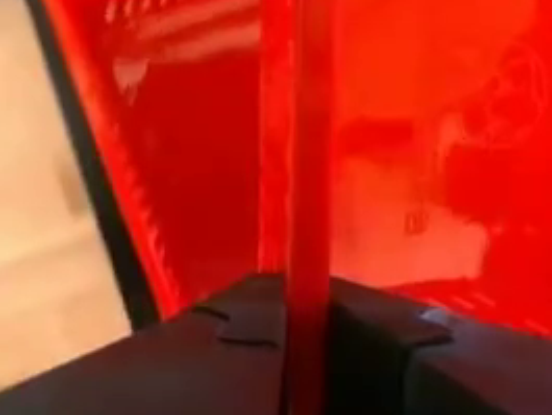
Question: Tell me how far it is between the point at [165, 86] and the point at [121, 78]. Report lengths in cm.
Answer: Straight line: 1.7cm.

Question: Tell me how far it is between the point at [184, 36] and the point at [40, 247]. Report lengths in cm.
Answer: Straight line: 19.9cm.

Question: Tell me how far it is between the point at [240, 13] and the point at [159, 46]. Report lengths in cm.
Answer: Straight line: 3.4cm.

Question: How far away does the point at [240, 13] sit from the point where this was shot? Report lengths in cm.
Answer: Estimated at 26.0cm.

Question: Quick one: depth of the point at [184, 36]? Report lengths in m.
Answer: Estimated at 0.255m.

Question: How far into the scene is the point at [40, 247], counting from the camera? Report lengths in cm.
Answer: 39.8cm from the camera.

